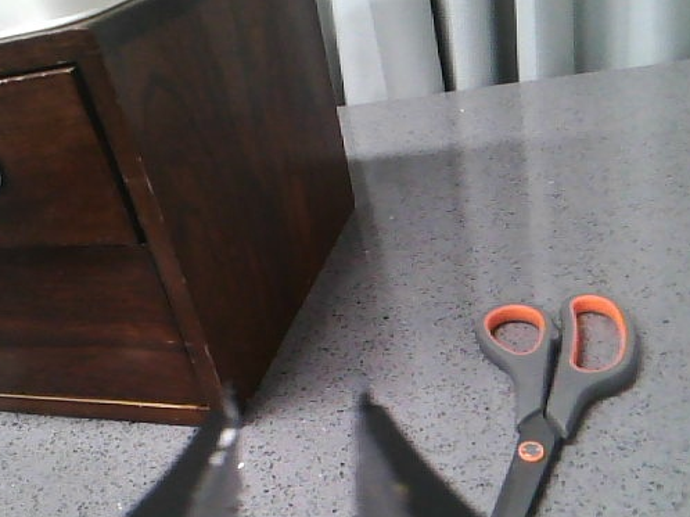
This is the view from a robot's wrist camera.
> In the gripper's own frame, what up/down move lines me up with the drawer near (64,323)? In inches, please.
Down by 3.1 inches
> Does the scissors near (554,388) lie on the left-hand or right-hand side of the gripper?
Right
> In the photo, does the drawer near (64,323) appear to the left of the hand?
Yes
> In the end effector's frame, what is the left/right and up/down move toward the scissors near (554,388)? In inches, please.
Right by 4.9 inches, then down by 3.6 inches
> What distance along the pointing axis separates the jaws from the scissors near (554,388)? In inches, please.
7.0 inches
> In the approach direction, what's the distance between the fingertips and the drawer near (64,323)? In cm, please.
22.2 centimetres
